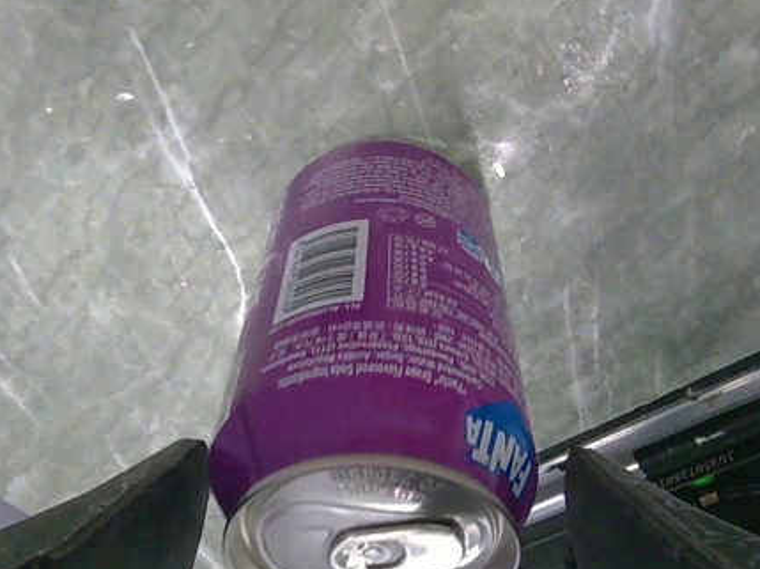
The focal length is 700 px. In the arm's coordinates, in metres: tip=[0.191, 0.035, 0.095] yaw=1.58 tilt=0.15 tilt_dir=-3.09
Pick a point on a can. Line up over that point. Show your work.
Can: at (376, 470)
Where the gripper would land: (397, 455)
Offset right in the picture ≈ -0.003 m
Offset up in the picture ≈ 0.026 m, after correcting for the viewing angle (in raw pixels, the point is below the landing spot)
Picture right, in the arm's axes = (cos(yaw), sin(yaw)) = (cos(1.58), sin(1.58)) = (-0.009, 1.000)
Picture up, in the arm's axes = (-sin(yaw), cos(yaw)) = (-1.000, -0.009)
Move = offset right × picture right + offset up × picture up = -0.003 × (-0.009, 1.000) + 0.026 × (-1.000, -0.009) = (-0.026, -0.003) m
New position = tip + move = (0.191, 0.035) + (-0.026, -0.003) = (0.165, 0.032) m
Length of the move = √((-0.026)² + (-0.003)²) = 0.026 m
Lined up before the move (within 0.02 m)? 0.026 ≥ 0.02, so no
